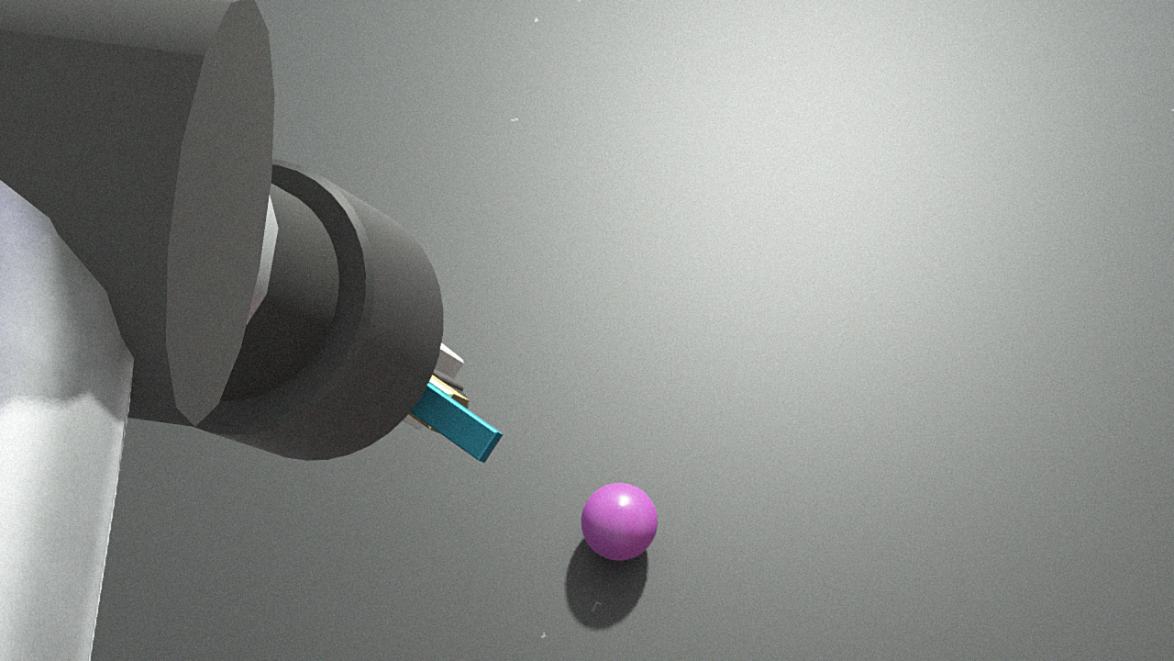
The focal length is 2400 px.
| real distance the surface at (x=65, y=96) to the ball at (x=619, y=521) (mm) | 402 |
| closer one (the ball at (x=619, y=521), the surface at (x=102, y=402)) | surface at (x=102, y=402) |
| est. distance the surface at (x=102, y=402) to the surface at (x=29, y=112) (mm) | 64 |
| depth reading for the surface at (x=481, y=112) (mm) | 984 |
